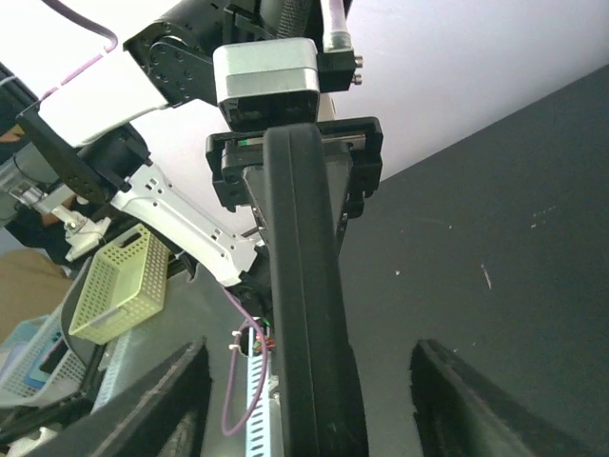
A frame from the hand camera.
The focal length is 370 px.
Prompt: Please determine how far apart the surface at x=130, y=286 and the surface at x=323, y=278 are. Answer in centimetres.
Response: 100.3 centimeters

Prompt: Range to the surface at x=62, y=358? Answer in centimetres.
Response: 95.1 centimeters

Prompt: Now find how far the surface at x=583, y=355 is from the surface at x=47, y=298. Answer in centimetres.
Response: 320.2 centimeters

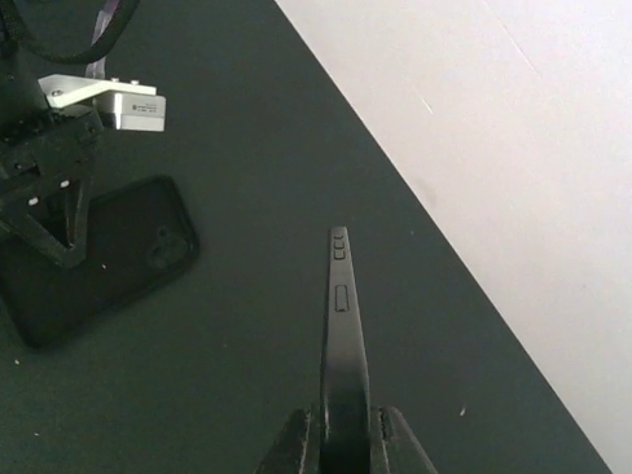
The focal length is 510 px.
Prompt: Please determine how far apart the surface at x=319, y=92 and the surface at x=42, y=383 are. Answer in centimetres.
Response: 41.3 centimeters

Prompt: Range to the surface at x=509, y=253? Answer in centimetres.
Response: 55.3 centimeters

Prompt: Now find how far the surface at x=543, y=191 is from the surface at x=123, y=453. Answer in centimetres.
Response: 43.7 centimeters

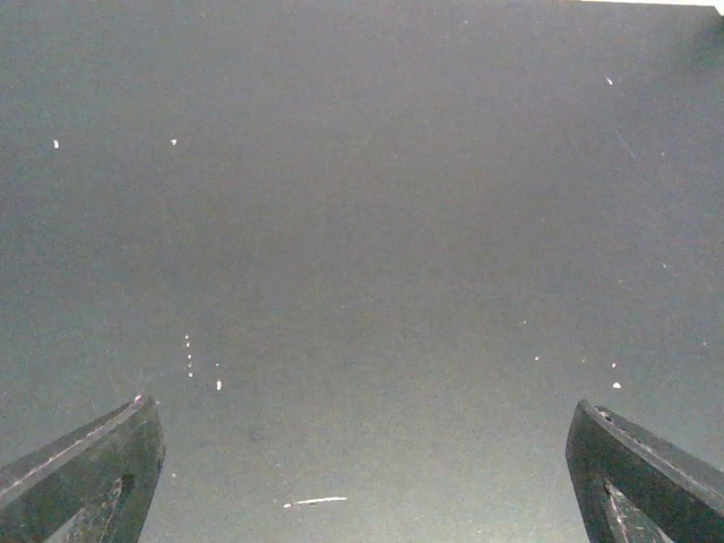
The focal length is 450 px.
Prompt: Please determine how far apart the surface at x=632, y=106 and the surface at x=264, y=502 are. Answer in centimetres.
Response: 58.7 centimeters

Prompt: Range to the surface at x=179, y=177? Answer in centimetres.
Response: 35.5 centimeters

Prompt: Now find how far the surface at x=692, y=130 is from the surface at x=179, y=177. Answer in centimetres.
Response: 60.4 centimeters

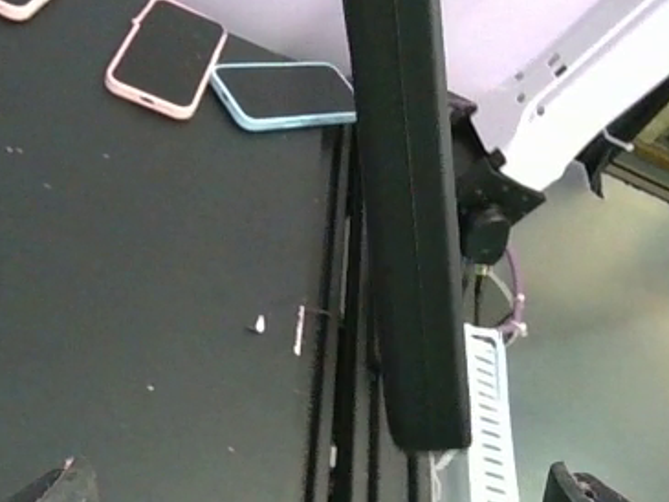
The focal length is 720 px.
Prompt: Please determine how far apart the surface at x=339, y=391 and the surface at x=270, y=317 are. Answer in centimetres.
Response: 7.1 centimeters

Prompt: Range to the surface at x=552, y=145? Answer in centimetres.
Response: 45.9 centimeters

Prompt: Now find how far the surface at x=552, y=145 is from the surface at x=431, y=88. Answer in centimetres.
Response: 34.8 centimeters

